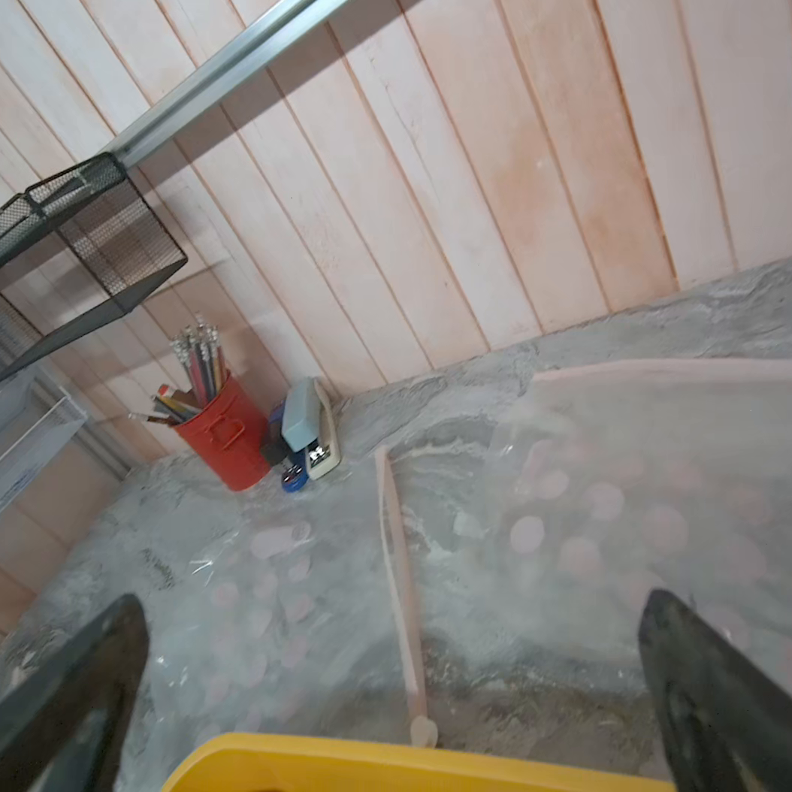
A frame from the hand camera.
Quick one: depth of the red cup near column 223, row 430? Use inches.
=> 24.0
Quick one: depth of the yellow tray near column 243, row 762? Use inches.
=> 11.5
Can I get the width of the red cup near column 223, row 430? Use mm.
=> 114
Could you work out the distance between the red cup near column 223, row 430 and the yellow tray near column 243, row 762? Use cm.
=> 36.2
